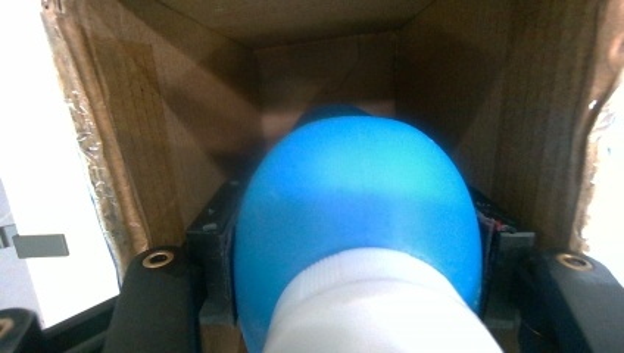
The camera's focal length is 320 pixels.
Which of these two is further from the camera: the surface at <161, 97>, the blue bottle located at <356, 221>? the surface at <161, 97>
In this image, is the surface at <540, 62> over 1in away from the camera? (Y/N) Y
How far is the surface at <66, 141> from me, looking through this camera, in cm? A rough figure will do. 25cm
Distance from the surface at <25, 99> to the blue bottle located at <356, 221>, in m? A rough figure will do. 0.29m
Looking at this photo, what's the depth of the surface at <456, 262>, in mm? 67mm
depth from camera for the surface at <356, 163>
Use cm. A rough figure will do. 7cm
